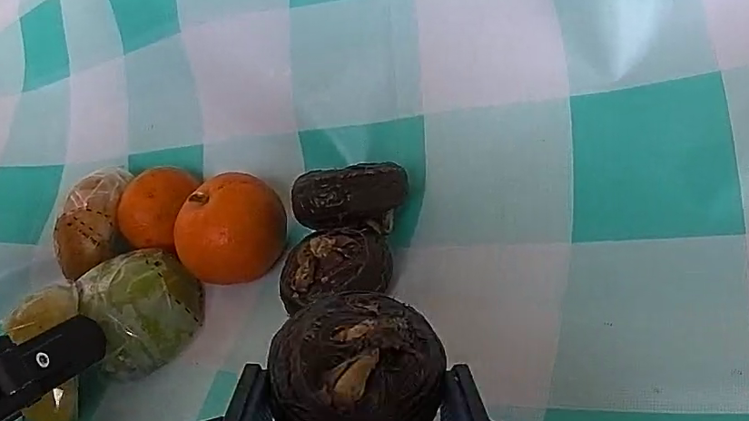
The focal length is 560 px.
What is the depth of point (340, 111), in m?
0.23
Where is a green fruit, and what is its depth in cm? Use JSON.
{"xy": [148, 308], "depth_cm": 20.3}
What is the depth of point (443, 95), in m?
0.21
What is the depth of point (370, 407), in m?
0.11
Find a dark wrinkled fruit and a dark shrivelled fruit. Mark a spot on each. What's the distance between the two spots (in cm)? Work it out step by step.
Dark wrinkled fruit: pixel (354, 365), depth ≈ 11.1 cm
Dark shrivelled fruit: pixel (344, 259), depth ≈ 17.9 cm
Gap across the image ≈ 2.0 cm
Depth gap = 17.9 − 11.1 = 6.8 cm
Distance = √(gap across the image² + depth gap²) = √(2.0² + 6.8²) = 7.1 cm
